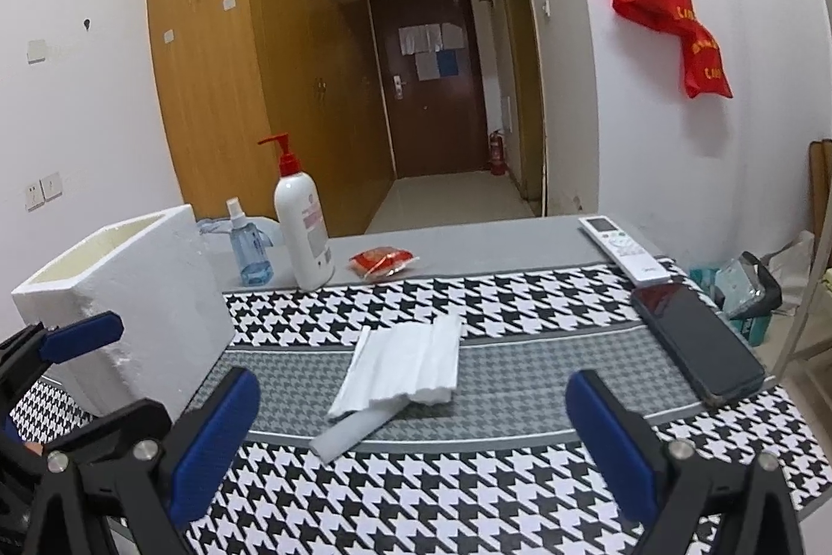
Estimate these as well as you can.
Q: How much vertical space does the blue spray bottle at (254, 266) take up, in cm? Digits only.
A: 11.3
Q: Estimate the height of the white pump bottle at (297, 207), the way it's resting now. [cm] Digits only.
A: 15.3
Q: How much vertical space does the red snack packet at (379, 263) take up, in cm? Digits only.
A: 2.8
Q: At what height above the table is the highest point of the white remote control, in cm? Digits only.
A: 2.1
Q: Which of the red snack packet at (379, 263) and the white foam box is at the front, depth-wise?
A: white foam box
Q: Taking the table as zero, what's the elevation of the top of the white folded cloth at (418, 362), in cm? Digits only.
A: 3.0
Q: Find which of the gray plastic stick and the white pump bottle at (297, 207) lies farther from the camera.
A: white pump bottle
